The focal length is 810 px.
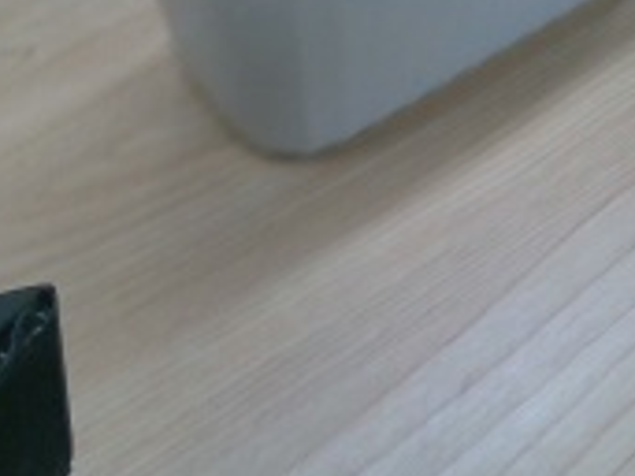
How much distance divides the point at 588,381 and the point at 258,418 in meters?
0.077

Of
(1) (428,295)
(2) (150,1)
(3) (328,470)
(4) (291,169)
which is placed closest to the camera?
(3) (328,470)

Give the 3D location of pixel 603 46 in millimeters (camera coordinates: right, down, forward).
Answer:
(83, -55, 236)

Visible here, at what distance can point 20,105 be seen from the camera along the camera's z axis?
23.8cm

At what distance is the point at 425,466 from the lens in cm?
17.8

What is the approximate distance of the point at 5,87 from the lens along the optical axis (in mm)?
241

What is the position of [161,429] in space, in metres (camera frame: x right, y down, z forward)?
(-0.036, 0.044, 0.185)

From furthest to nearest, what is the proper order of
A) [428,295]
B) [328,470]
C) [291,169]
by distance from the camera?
[291,169] → [428,295] → [328,470]

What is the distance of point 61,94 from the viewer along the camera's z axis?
0.784 feet

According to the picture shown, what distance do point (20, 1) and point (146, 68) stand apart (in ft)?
0.174

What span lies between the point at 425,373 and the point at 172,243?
0.073 m

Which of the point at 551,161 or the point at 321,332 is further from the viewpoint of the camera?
the point at 551,161

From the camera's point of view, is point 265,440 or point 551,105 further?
point 551,105

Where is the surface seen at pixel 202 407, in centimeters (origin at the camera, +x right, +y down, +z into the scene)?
(-2.7, 4.0, 18.8)

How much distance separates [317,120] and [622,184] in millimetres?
82

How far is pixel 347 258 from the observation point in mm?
205

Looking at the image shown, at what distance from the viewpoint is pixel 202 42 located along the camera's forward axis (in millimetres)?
202

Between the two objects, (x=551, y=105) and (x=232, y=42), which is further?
(x=551, y=105)

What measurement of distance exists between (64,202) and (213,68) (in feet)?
0.179

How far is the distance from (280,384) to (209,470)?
0.025 meters

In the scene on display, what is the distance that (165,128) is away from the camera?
0.755 ft

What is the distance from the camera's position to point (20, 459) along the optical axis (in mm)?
83

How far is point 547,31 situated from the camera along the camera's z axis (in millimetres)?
240
